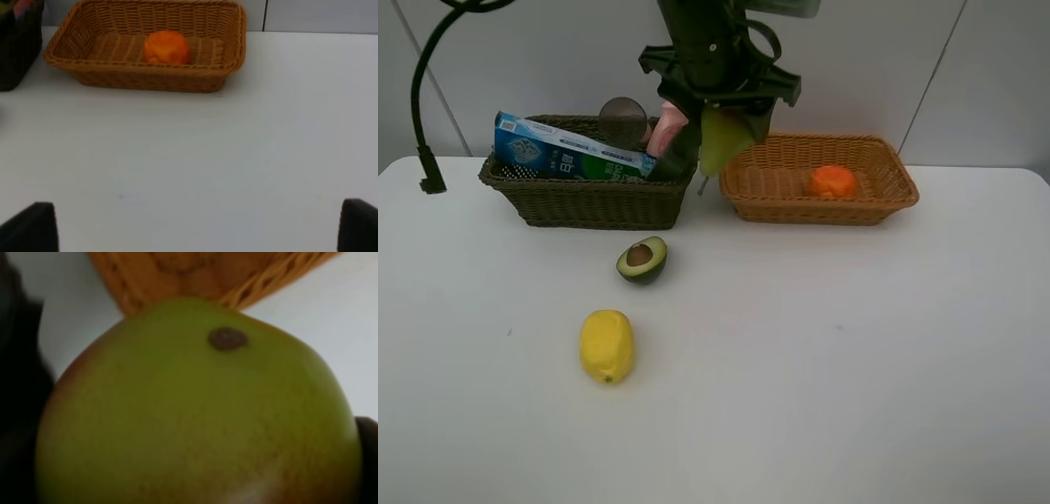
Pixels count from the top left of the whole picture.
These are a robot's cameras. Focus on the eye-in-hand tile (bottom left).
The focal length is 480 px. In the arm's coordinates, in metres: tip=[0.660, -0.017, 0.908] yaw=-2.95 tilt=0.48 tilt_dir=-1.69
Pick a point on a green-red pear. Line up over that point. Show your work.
Green-red pear: at (194, 417)
Going straight down, the gripper lands at: (196, 433)
Gap right in the image ≈ -0.008 m
Gap up in the image ≈ 0.011 m
Image right, in the arm's axes = (cos(yaw), sin(yaw)) = (cos(-2.95), sin(-2.95)) = (-0.982, -0.190)
Image up, in the arm's axes = (-sin(yaw), cos(yaw)) = (0.190, -0.982)
Move = gap right * image right + gap up * image up = -0.008 * (-0.982, -0.190) + 0.011 * (0.190, -0.982) = (0.010, -0.009) m
New position = tip + move = (0.660, -0.017) + (0.010, -0.009) = (0.670, -0.026) m
Distance to move = sqrt(0.010^2 + (-0.009)^2) = 0.013 m
Lined up already (within 0.02 m)? 0.013 < 0.02, so yes
